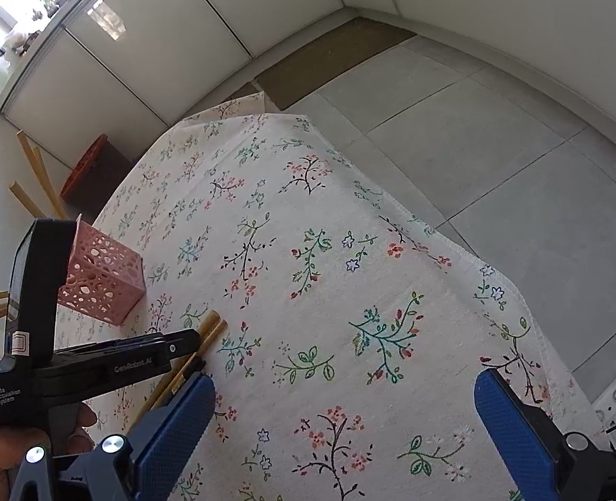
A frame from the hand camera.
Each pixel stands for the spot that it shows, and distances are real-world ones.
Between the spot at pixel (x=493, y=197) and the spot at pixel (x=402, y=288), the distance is 379 mm.
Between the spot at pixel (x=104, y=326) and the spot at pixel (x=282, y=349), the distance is 298 mm.
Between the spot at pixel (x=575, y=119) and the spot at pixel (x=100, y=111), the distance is 1415 mm.
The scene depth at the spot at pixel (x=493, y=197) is 457 mm.
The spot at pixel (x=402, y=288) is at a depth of 187 mm.
